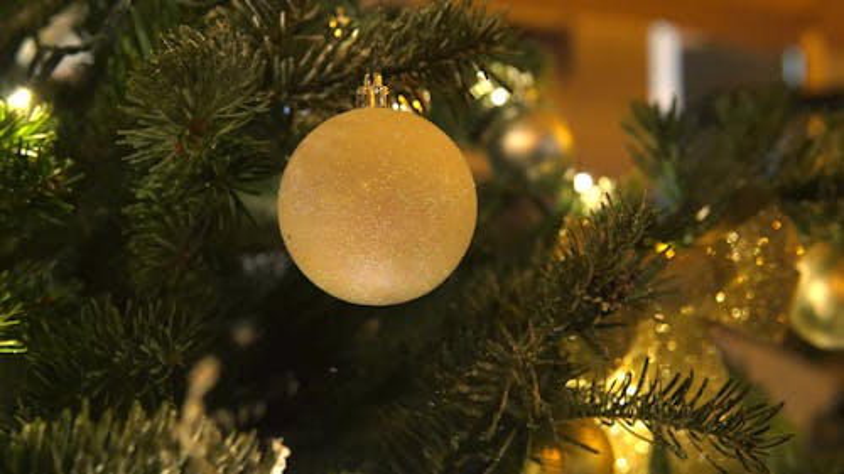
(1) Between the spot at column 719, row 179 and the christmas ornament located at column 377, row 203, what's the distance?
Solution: about 0.228 meters
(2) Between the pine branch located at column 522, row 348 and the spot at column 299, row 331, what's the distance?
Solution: about 0.131 meters
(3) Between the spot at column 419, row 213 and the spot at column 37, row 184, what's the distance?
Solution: about 0.129 meters
